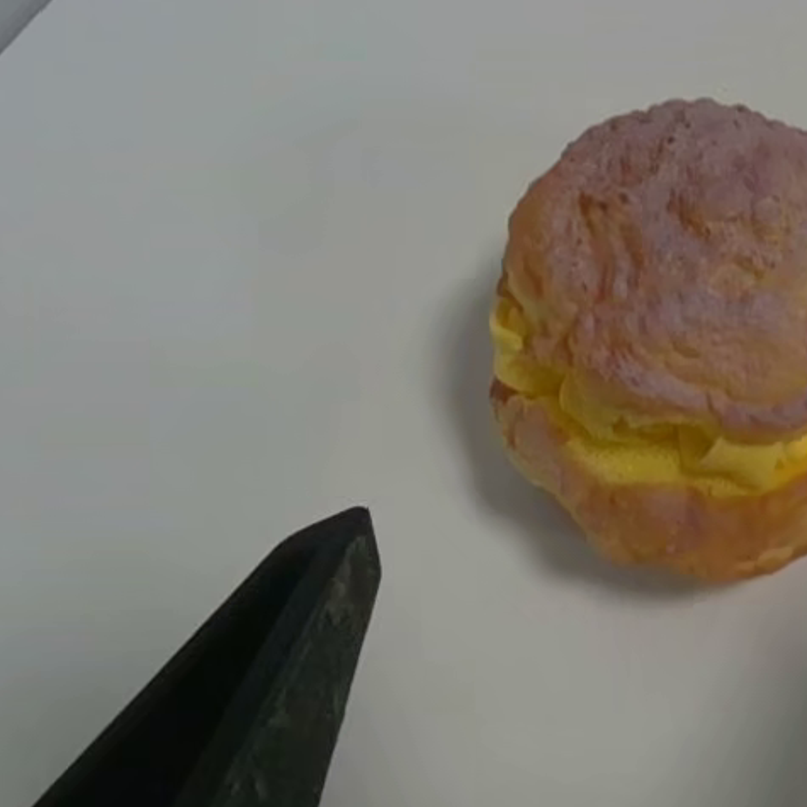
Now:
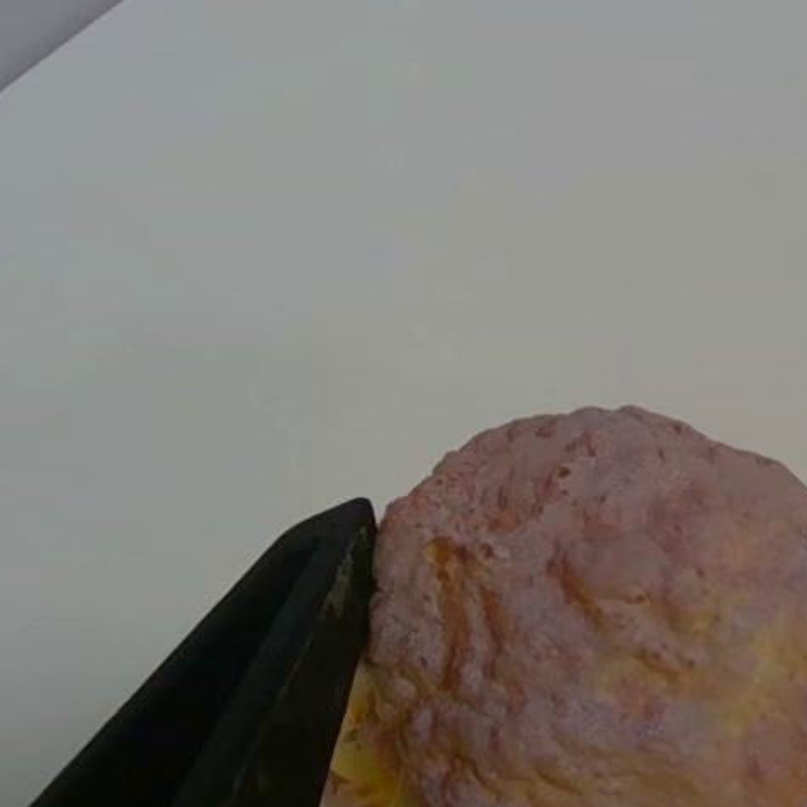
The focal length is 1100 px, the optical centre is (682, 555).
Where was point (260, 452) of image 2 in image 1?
[414, 192]
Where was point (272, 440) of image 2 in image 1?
[422, 182]
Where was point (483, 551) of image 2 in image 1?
[620, 199]
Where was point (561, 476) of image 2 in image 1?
[669, 143]
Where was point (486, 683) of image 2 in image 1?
[631, 291]
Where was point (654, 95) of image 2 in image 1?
out of view
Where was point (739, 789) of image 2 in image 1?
out of view
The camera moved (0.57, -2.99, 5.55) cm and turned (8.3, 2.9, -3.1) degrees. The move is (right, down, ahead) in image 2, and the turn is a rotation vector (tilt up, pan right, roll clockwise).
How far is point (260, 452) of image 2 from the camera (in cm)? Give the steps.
In image 1: (414, 192)
Lens distortion: small
Without the rotation = (414, 192) rotated by (-8.3, -2.9, 3.1) degrees = (381, 343)
Parallax in x = 381 - 260 = 121 px
Pixels from centre = 381 - 682 = -301 px
Depth = (focal length * move right - pixels from centre * move ahead) / parallax = (1100 * 0.57 - (-301) * 5.55) / 121 = (627 - (-1670.55)) / 121 = 2297.55 / 121 = 19.0 cm
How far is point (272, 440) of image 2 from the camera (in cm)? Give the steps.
In image 1: (422, 182)
Lens distortion: small
Without the rotation = (422, 182) rotated by (-8.3, -2.9, 3.1) degrees = (389, 335)
Parallax in x = 389 - 272 = 117 px
Pixels from centre = 389 - 682 = -293 px
Depth = (focal length * move right - pixels from centre * move ahead) / parallax = (1100 * 0.57 - (-293) * 5.55) / 117 = (627 - (-1626.15)) / 117 = 2253.15 / 117 = 19.3 cm
